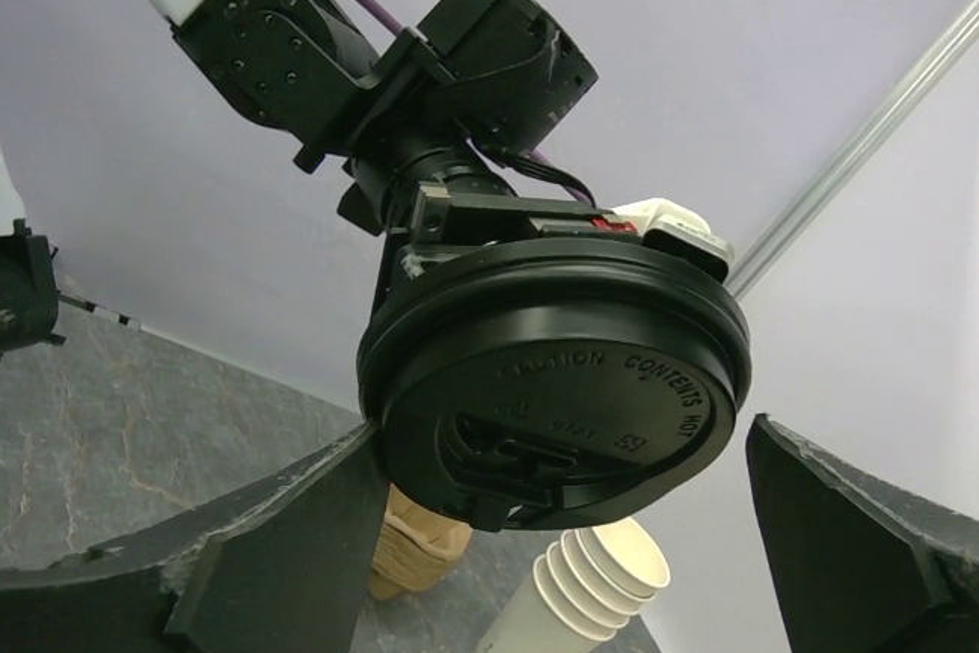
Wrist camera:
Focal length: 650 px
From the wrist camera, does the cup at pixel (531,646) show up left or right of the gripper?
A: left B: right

A

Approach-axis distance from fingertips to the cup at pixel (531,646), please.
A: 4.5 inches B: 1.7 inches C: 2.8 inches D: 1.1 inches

C

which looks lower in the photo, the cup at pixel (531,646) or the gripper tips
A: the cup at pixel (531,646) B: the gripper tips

A

